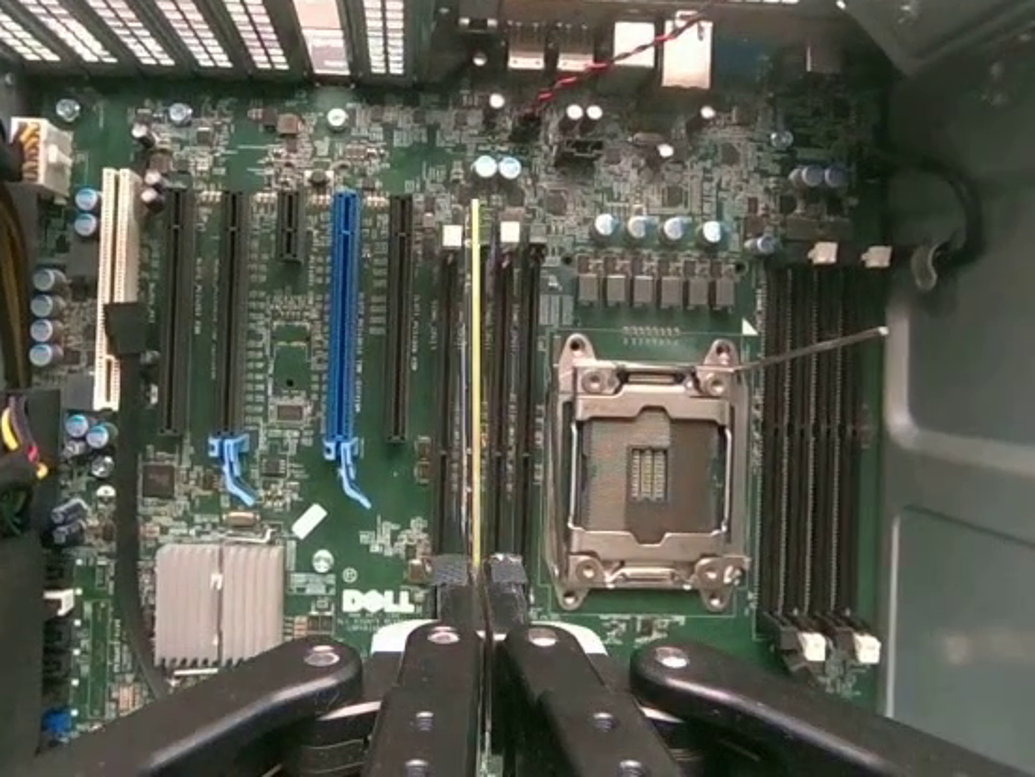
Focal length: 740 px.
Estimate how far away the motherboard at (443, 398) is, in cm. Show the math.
Physical size ≈ 30.8 cm
Endpoints: (63, 407), (879, 388)
Apparent size = sqrt((879 - 63)^2 + (407 - 388)^2) = 816 px
Depth = focal length * physical size / apparent size = 740 * 30.8 / 816 = 27.9 cm
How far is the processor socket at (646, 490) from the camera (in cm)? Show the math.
Physical size ≈ 8.3 cm
Endpoints: (646, 365), (646, 588)
Apparent size = 588 - 365 = 223 px
Depth = focal length * physical size / apparent size = 740 * 8.3 / 223 = 27.5 cm
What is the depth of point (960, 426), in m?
0.251
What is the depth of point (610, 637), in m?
0.278
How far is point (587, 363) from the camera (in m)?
0.277
